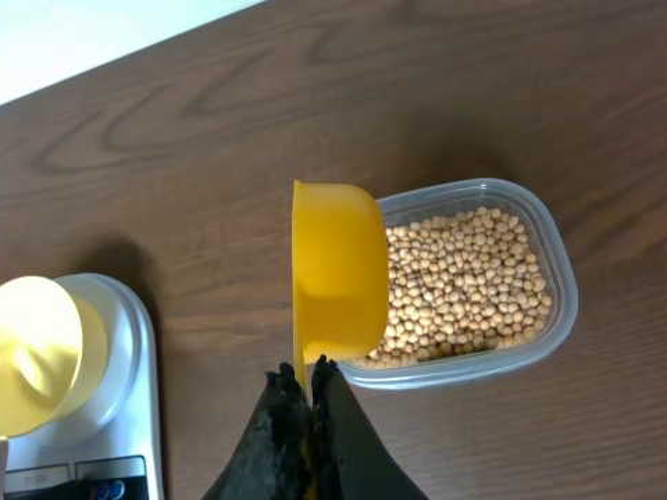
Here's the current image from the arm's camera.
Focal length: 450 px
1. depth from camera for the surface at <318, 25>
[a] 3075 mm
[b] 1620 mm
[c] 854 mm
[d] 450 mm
d
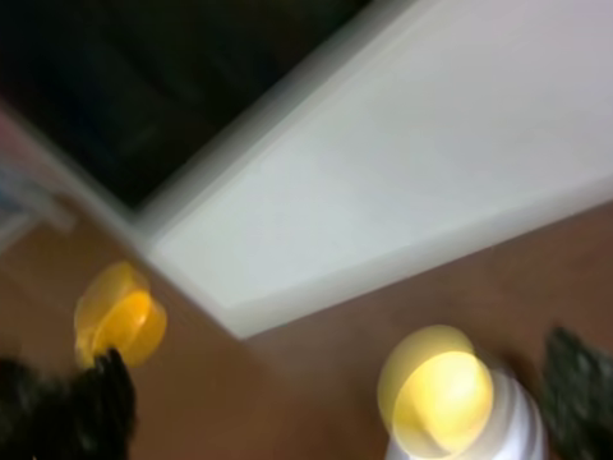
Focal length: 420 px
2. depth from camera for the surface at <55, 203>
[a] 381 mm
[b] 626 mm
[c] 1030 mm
c
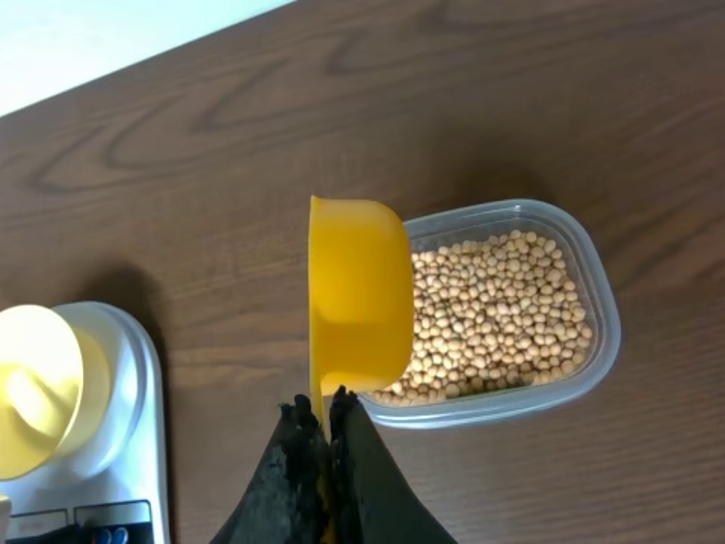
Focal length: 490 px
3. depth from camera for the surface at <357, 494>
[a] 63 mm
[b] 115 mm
a
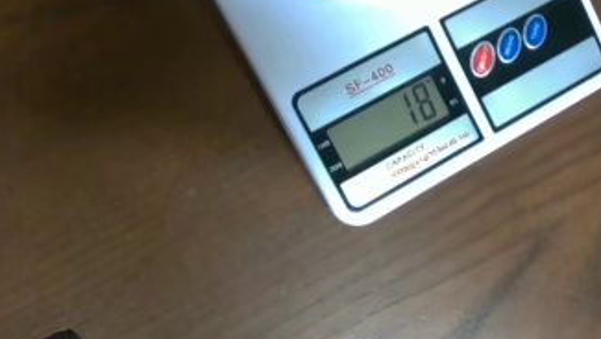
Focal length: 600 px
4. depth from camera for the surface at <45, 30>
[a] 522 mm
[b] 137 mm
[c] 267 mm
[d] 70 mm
c
